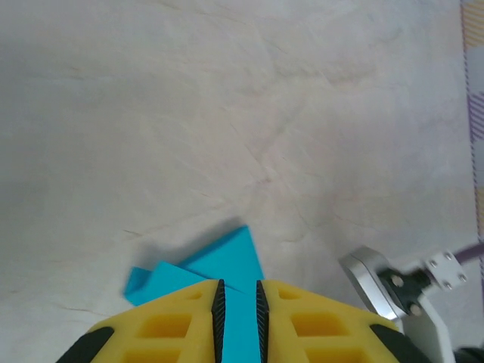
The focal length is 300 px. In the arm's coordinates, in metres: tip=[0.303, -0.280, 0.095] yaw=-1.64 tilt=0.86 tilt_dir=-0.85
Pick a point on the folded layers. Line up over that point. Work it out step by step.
Folded layers: at (228, 260)
Where the gripper would land: (144, 264)
Error right in the picture: about 0.052 m
Error up in the picture: about -0.002 m
Picture right, in the arm's axes = (cos(yaw), sin(yaw)) = (cos(-1.64), sin(-1.64)) = (-0.069, -0.998)
Picture up, in the arm's axes = (-sin(yaw), cos(yaw)) = (0.998, -0.069)
Move = error right * picture right + error up * picture up = 0.052 * (-0.069, -0.998) + (-0.002) * (0.998, -0.069) = (-0.006, -0.052) m
Target = tip + move = (0.303, -0.280) + (-0.006, -0.052) = (0.297, -0.332) m
Length of the move = sqrt((-0.006)^2 + (-0.052)^2) = 0.052 m
Lined up to begin with (within 0.02 m)? 0.052 >= 0.02, so no
